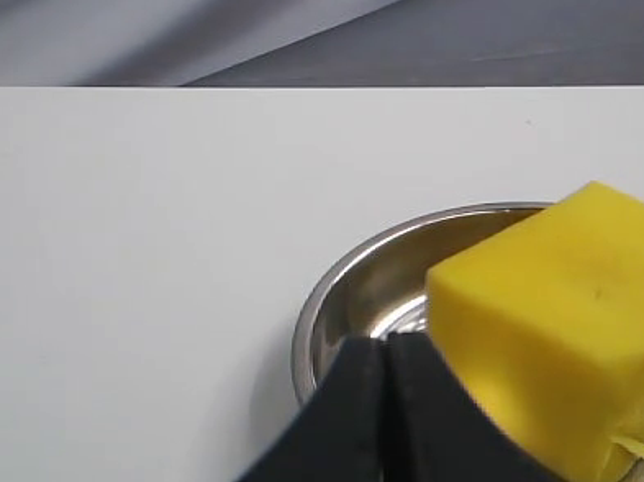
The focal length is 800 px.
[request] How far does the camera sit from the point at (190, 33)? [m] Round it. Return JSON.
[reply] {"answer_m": 1.00}
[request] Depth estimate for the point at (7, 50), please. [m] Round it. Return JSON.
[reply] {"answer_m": 0.97}
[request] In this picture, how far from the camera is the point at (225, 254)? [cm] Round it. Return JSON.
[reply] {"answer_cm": 46}
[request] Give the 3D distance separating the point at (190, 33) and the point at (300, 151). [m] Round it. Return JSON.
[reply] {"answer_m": 0.51}
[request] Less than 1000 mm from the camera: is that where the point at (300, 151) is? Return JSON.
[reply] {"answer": true}
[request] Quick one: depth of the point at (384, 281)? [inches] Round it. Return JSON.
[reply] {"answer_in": 15}
